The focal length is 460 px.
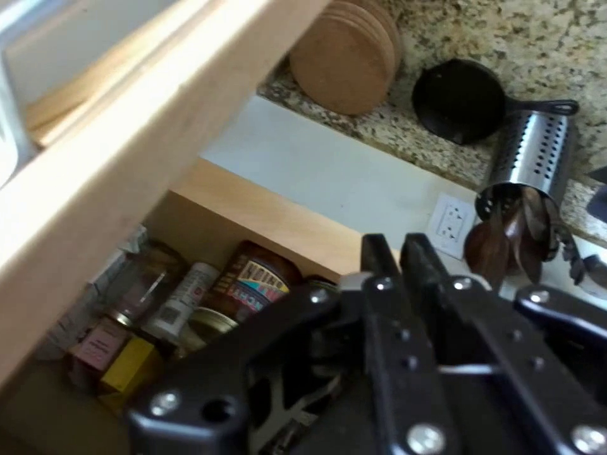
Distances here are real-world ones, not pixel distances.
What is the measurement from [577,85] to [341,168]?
0.382 metres

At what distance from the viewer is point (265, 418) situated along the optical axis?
0.320 ft

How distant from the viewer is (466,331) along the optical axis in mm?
103

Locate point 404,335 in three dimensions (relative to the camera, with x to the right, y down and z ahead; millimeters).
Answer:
(21, 23, 97)

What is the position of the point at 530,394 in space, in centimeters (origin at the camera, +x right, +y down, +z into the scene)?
(3.9, 2.9, 7.8)

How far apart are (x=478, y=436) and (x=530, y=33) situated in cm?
73.9

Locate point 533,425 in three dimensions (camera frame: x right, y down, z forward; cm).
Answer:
(3.8, 3.3, 7.5)

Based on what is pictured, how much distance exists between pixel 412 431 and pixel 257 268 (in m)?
0.270

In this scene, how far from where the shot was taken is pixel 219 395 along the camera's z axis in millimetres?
87

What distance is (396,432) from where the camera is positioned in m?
0.070

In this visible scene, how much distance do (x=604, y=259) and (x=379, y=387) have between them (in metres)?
0.659

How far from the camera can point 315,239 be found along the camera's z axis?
1.135 feet

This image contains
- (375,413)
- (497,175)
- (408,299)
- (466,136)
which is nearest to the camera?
(375,413)

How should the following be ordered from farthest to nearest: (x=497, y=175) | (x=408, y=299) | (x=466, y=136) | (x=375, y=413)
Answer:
(x=466, y=136) → (x=497, y=175) → (x=408, y=299) → (x=375, y=413)

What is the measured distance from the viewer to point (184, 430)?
81 mm

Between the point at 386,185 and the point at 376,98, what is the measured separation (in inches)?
5.81

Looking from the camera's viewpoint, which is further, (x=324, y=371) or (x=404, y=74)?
(x=404, y=74)

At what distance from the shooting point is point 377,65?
2.420 feet

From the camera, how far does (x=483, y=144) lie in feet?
2.695

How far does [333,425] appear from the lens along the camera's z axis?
8.2 centimetres

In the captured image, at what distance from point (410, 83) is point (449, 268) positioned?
342 mm

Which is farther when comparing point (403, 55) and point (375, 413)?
point (403, 55)
